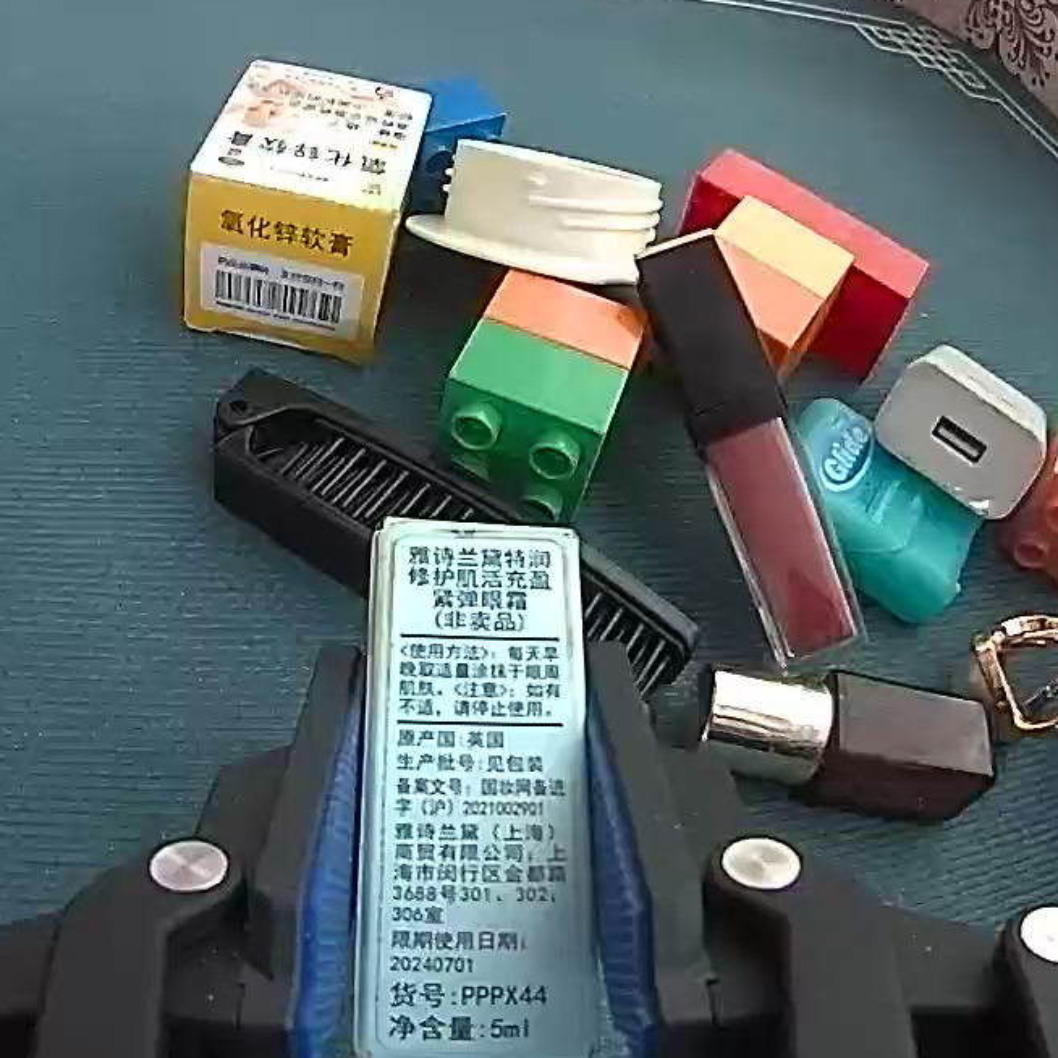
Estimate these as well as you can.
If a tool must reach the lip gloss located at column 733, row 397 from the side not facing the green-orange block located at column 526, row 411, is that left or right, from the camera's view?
right
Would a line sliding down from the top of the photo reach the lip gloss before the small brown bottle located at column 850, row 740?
yes
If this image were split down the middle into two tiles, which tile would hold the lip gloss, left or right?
right
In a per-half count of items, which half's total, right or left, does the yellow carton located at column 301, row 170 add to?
left
